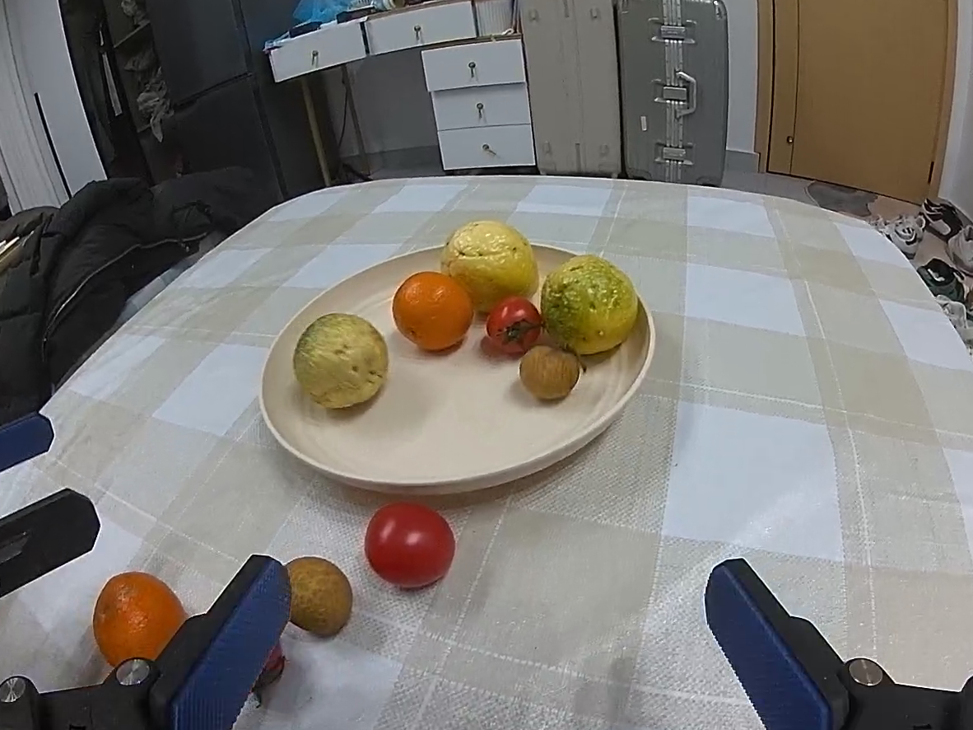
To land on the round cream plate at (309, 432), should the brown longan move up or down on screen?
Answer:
up
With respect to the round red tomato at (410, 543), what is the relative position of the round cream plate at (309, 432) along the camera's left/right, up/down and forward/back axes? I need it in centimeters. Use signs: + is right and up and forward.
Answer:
[-6.1, 3.5, 7.0]
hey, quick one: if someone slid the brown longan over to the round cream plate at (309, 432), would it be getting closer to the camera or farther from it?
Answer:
farther
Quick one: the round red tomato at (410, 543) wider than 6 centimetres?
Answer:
no
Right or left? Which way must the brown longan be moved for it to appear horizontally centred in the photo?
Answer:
right
